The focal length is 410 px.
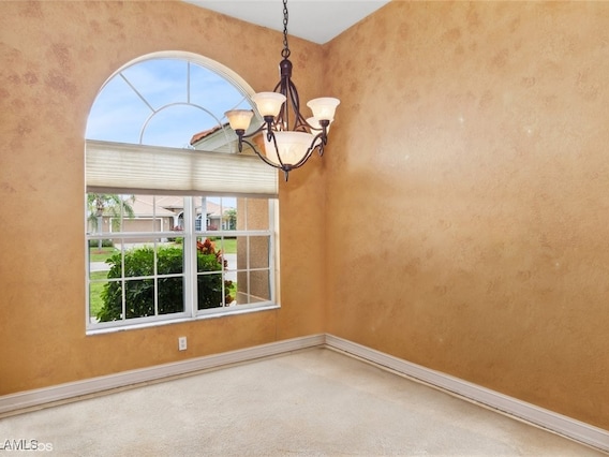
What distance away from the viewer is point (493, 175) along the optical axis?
2.89 metres

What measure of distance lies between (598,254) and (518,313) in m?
0.63

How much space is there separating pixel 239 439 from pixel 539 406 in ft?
6.35

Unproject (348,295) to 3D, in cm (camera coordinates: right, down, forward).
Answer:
(45, 68, 419)

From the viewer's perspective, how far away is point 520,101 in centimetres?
272

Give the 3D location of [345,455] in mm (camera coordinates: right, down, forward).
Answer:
(235, 1292, 2335)

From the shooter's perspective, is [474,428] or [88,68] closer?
[474,428]

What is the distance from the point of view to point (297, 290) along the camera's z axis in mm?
4301

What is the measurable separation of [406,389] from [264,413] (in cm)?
114

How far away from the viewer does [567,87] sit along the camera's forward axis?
249 cm

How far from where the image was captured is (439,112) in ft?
10.7

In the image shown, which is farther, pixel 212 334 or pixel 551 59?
pixel 212 334

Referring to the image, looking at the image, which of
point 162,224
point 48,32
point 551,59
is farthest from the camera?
point 162,224

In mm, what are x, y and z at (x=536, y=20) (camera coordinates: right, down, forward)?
(1491, -1333, 2627)

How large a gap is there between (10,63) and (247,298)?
8.94 feet

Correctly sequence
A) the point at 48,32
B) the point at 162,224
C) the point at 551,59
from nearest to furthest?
the point at 551,59, the point at 48,32, the point at 162,224

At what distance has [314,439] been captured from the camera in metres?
2.51

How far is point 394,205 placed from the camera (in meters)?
3.66

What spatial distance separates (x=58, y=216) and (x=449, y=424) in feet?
10.3

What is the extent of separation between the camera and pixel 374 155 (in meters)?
3.84

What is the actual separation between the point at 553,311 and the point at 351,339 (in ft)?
6.57

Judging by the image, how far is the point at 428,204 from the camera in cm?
336
